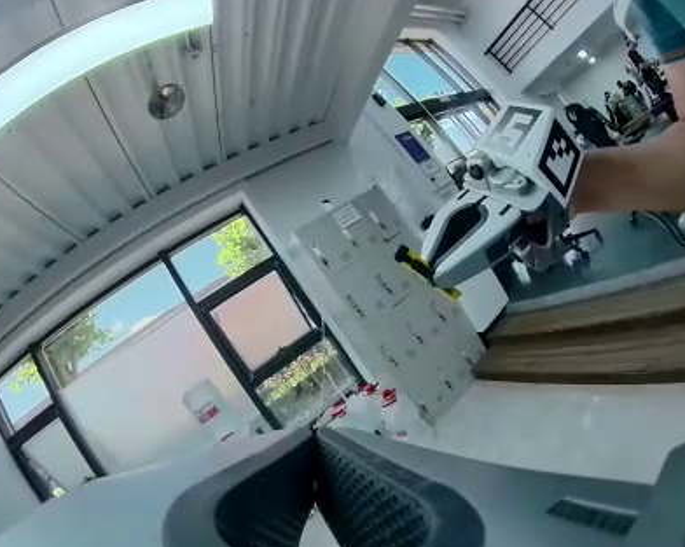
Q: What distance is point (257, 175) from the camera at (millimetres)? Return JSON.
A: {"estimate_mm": 3014}
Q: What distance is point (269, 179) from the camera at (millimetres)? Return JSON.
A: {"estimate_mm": 3052}
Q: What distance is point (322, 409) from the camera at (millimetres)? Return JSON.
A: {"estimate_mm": 2842}
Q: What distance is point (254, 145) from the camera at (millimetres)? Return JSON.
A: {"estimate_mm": 2915}
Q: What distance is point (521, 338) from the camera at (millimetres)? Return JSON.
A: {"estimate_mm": 2342}
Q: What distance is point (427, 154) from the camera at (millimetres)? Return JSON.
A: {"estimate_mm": 4034}
